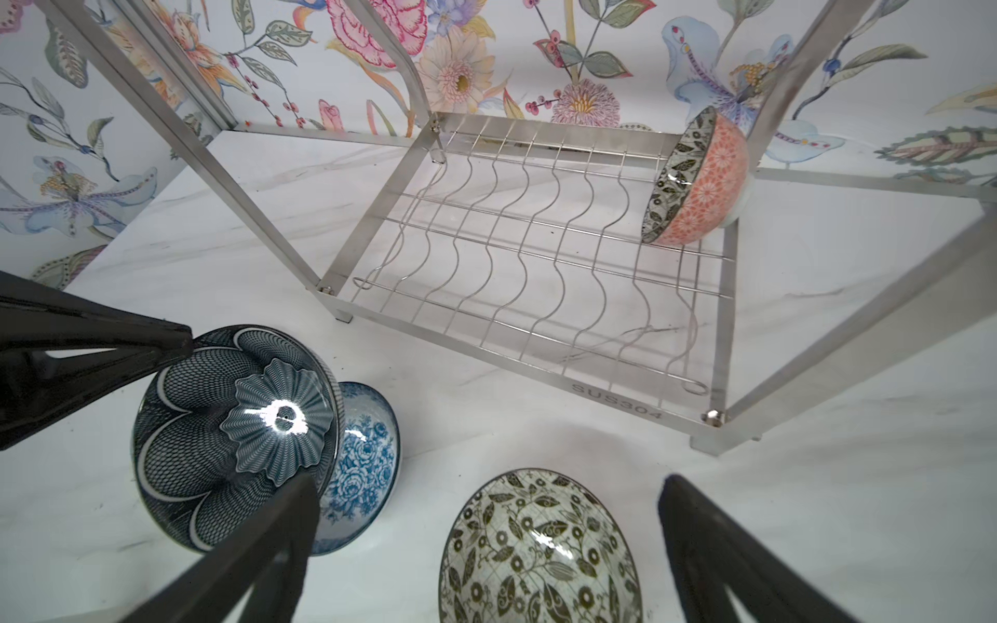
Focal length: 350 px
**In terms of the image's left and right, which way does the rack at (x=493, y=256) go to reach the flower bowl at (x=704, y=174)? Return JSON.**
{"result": "right"}

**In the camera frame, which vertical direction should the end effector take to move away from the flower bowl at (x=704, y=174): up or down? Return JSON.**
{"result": "down"}

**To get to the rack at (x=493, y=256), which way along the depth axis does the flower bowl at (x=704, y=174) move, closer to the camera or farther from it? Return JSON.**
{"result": "farther"}

